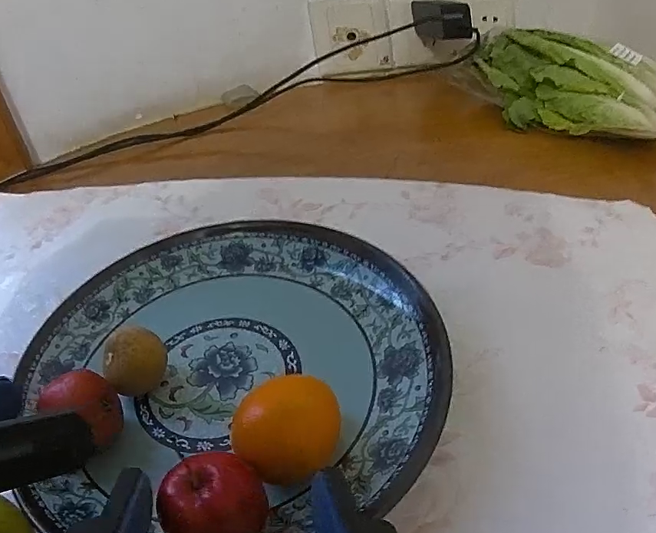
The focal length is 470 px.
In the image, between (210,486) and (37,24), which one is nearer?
(210,486)

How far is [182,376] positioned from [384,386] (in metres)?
0.080

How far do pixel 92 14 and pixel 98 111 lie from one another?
0.112m

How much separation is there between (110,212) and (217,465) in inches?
9.98

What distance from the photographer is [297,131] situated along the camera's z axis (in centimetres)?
40.0

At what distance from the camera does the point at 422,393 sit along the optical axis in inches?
6.13

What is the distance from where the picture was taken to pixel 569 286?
0.699 feet

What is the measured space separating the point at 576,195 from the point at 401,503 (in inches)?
9.83

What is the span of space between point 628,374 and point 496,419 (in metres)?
0.069

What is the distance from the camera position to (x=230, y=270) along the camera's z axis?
0.228m

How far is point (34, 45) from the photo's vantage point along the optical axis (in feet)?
1.259

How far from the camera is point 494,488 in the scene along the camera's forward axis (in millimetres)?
138

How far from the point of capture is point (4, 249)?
0.293 metres

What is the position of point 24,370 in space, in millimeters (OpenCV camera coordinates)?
(-129, 41, 169)

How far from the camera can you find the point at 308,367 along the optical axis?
179 millimetres

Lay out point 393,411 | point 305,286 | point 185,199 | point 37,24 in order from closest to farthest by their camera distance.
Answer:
1. point 393,411
2. point 305,286
3. point 185,199
4. point 37,24

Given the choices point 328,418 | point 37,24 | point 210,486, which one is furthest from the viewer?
point 37,24

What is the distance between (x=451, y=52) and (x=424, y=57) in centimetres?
3.6

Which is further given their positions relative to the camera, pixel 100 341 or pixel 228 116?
pixel 228 116

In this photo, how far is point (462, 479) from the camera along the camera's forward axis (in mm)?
142

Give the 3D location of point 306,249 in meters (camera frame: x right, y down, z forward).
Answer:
(-0.010, -0.008, 0.227)

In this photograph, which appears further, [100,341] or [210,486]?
[100,341]

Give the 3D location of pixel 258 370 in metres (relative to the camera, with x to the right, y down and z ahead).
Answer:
(-0.027, 0.041, 0.180)
